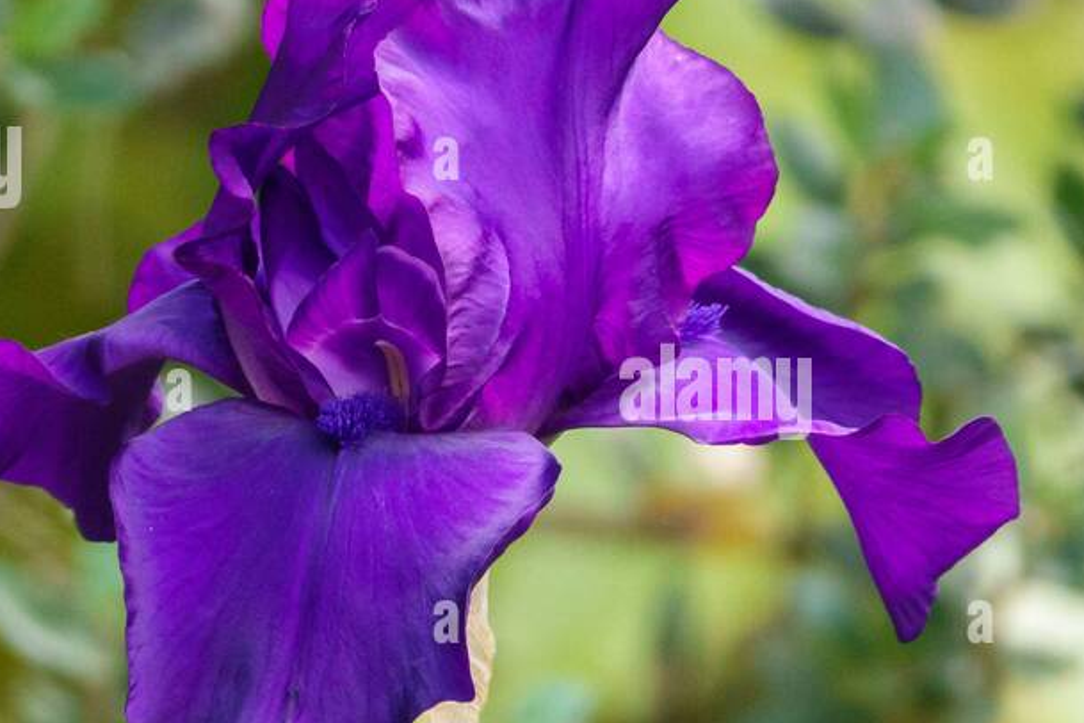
### Camera distance of the purple iris flower @ [438, 328] (centimetres)?
40.8 cm.

### Measure how far the purple iris flower @ [438, 328] and the iris standard petal @ [574, 157] are from each other. Answer in centimetres.
2.5 cm.

### Camera-to-iris standard petal @ [574, 157] range (centimetres)?
41.6 cm.

### Work out whether the surface at [248, 545] or the surface at [889, 184] is the more distant one.
The surface at [889, 184].

### What's the depth to the surface at [613, 100] (centimetres)?
41.5 cm.

### Please tell me the depth of the surface at [577, 178] as seen from the camera. Answer in centimetres.
41.4 cm.

### need distance the surface at [577, 178] to the surface at [613, 100]
Answer in centimetres.
1.0 cm.

